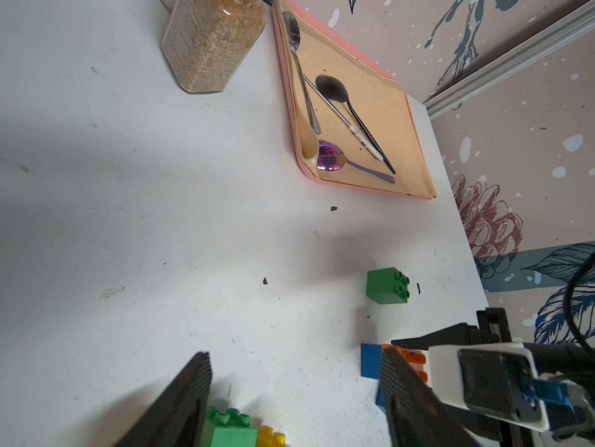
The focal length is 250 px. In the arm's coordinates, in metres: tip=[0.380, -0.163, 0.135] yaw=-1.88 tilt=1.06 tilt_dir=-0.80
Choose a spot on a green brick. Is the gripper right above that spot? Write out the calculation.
Green brick: pixel (388, 282)
Going straight down, the gripper lands at: (184, 348)
Gap right in the image ≈ 0.223 m
Gap up in the image ≈ 0.062 m
Image right, in the arm's axes = (cos(yaw), sin(yaw)) = (cos(-1.88), sin(-1.88)) = (-0.304, -0.953)
Image up, in the arm's axes = (-sin(yaw), cos(yaw)) = (0.953, -0.304)
Move = gap right × image right + gap up × image up = 0.223 × (-0.304, -0.953) + 0.062 × (0.953, -0.304) = (-0.009, -0.231) m
New position = tip + move = (0.380, -0.163) + (-0.009, -0.231) = (0.371, -0.394) m
Distance to move = √((-0.009)² + (-0.231)²) = 0.231 m
Lined up (within 0.02 m)? 0.231 ≥ 0.02, so no
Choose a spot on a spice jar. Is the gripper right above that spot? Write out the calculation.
Spice jar: pixel (215, 27)
Going straight down, the gripper lands at: (184, 348)
Gap right in the image ≈ -0.036 m, ignoring height (the point only appears right of the landing spot because of the viewpoint)
Gap up in the image ≈ 0.198 m
Image right, in the arm's axes = (cos(yaw), sin(yaw)) = (cos(-1.88), sin(-1.88)) = (-0.304, -0.953)
Image up, in the arm's axes = (-sin(yaw), cos(yaw)) = (0.953, -0.304)
Move = gap right × image right + gap up × image up = -0.036 × (-0.304, -0.953) + 0.198 × (0.953, -0.304) = (0.200, -0.026) m
New position = tip + move = (0.380, -0.163) + (0.200, -0.026) = (0.580, -0.189) m
Distance to move = √(0.200² + (-0.026)²) = 0.202 m
Lined up (within 0.02 m)? 0.202 ≥ 0.02, so no
